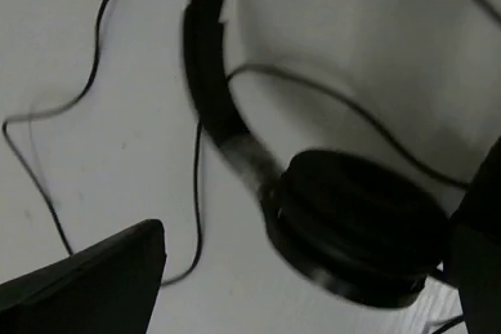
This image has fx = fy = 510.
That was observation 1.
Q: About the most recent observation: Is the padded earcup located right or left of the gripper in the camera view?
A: Right
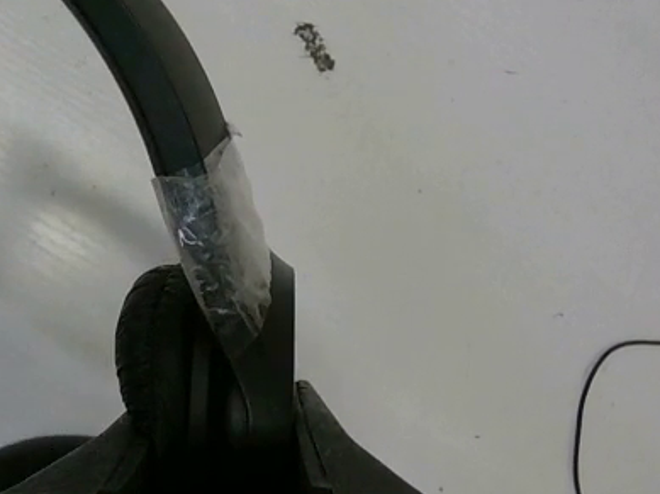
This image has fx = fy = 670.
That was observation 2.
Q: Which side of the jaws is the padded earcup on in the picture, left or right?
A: Left
